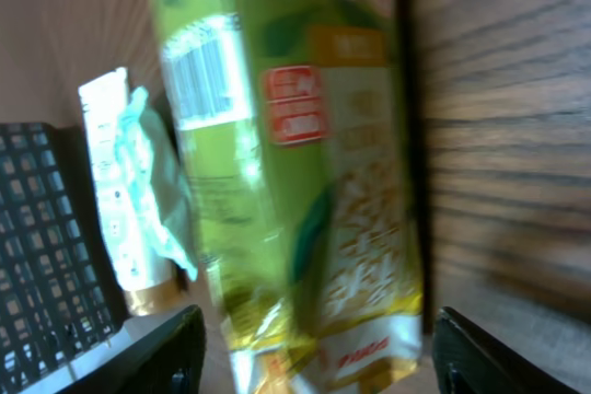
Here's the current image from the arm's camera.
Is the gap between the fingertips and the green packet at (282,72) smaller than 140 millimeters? Yes
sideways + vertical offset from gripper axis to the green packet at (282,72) 7 millimeters left / 64 millimeters up
